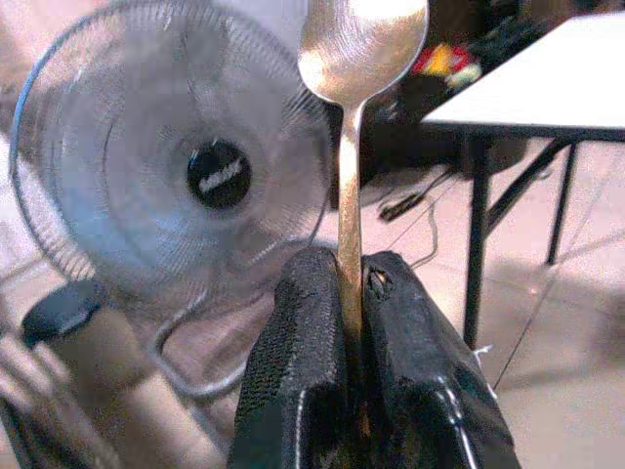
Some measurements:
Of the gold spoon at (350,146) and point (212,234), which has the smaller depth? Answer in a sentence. Looking at the gold spoon at (350,146) and point (212,234), the camera sits closer to the gold spoon at (350,146).
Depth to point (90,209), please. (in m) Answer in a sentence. Point (90,209) sits 0.482 metres from the camera.
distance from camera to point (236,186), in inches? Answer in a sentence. The distance from the camera to point (236,186) is 22.6 inches.
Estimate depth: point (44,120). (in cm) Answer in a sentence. Point (44,120) appears at a camera distance of 45.0 centimetres.
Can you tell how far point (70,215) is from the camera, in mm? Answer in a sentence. The range from the camera to point (70,215) is 475 millimetres.
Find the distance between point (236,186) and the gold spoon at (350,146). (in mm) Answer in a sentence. The actual distance between point (236,186) and the gold spoon at (350,146) is close to 478 millimetres.
